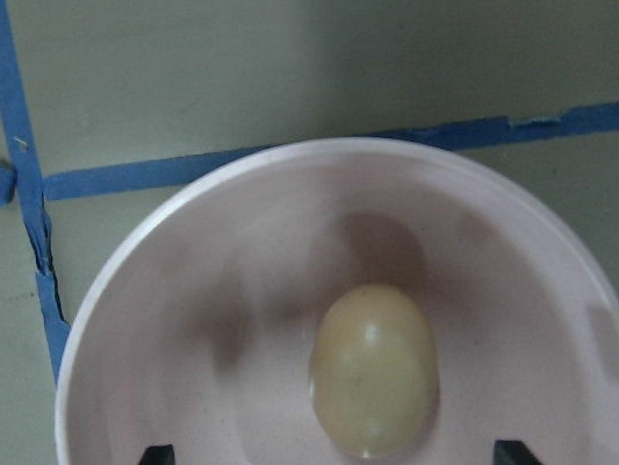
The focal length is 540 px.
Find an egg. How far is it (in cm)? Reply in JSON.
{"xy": [375, 372], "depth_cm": 16.8}
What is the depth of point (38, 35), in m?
0.185
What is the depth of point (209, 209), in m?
0.142
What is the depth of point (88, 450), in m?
0.141
